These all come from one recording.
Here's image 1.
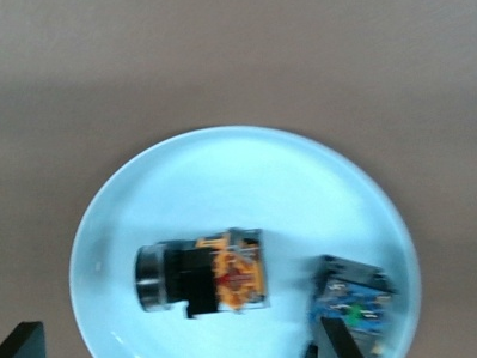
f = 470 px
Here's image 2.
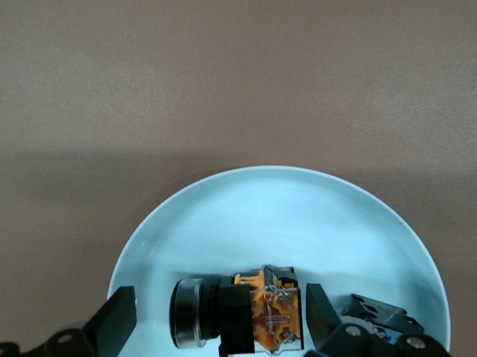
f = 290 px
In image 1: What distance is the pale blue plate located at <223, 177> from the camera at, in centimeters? 24.9
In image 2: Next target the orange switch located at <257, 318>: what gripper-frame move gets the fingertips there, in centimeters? 1.9 right / 0.5 down / 2.0 back
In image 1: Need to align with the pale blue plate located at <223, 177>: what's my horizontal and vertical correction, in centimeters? 1.5 right / 4.2 up
